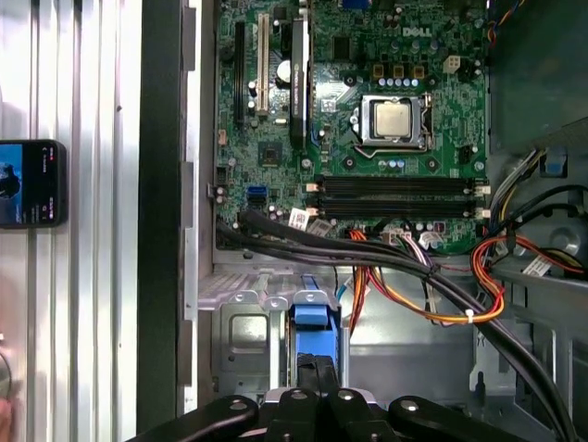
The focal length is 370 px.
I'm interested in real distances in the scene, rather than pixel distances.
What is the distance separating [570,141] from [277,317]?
10.94 inches

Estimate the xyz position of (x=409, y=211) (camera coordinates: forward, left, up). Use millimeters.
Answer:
(326, -103, 8)

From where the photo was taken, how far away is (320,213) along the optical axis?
32.0 cm

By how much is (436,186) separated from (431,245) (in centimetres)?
5.2

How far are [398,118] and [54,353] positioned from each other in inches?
15.26

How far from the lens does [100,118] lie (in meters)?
0.346

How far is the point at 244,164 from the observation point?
0.329 m

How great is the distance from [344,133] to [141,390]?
0.842ft

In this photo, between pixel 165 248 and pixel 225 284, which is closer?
pixel 165 248

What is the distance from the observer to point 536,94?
0.279m

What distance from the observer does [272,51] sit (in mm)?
329

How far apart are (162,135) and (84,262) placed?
0.764 feet

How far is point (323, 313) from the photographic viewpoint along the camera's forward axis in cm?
18.3

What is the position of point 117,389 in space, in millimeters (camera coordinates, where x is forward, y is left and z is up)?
(341, 167, -159)

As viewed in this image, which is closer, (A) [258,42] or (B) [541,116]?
(B) [541,116]

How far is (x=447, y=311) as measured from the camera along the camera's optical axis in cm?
32.8

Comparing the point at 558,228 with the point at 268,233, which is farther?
the point at 558,228

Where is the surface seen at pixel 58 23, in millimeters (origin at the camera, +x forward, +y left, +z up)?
(349, 225, 189)

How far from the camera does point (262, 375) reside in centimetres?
33.7

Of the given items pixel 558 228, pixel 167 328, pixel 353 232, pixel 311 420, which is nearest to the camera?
pixel 311 420

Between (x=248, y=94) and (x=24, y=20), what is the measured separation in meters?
0.229

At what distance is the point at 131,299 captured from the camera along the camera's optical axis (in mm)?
343

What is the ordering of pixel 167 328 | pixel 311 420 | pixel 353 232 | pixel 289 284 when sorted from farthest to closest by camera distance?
pixel 353 232 → pixel 289 284 → pixel 167 328 → pixel 311 420
